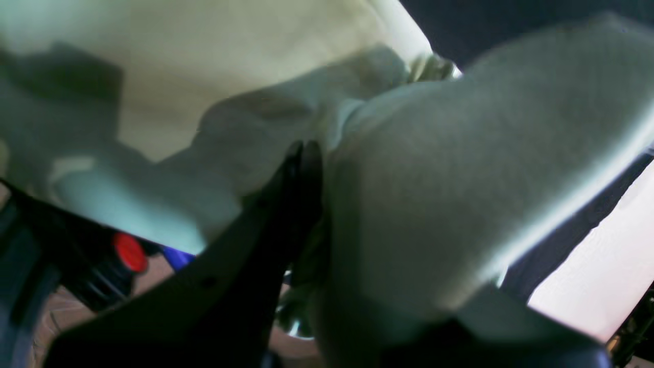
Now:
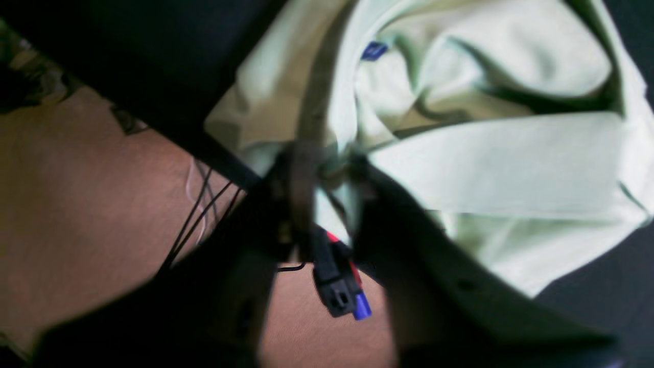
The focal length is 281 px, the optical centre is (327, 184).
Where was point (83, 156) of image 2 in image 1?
out of view
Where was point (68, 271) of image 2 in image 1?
out of view
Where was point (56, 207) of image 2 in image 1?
out of view
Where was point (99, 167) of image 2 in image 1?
out of view
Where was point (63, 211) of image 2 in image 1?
out of view
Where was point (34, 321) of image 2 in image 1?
out of view
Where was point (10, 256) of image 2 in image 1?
out of view
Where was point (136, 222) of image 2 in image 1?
out of view
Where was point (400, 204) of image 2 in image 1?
on the gripper
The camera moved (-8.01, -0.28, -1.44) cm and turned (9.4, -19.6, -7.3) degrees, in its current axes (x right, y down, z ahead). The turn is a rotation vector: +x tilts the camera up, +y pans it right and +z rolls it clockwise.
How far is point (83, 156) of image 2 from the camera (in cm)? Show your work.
Match in image 1: out of view, so can't triangulate
Depth ~ 82.5 cm
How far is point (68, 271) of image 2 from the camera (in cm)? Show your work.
Match in image 1: out of view, so can't triangulate
Depth ~ 94.3 cm
